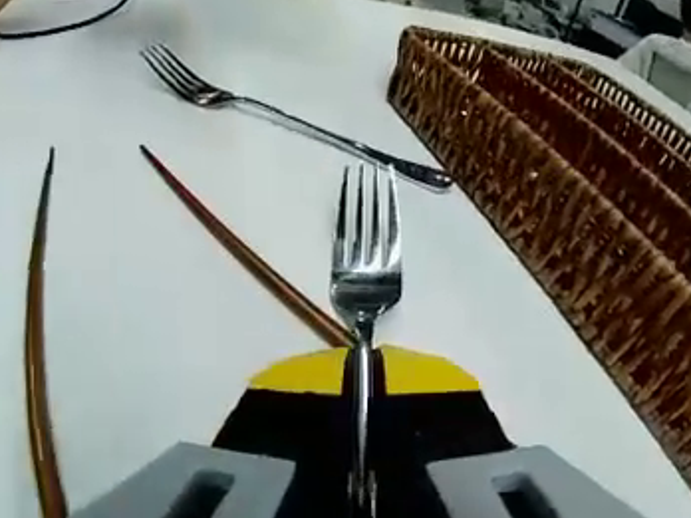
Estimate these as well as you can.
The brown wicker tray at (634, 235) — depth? 13.2cm
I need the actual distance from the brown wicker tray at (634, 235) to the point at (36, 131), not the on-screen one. 27.9cm
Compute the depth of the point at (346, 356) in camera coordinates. 10.8cm
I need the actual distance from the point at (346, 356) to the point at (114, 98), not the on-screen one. 20.3cm
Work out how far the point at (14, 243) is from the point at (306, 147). 15.3cm
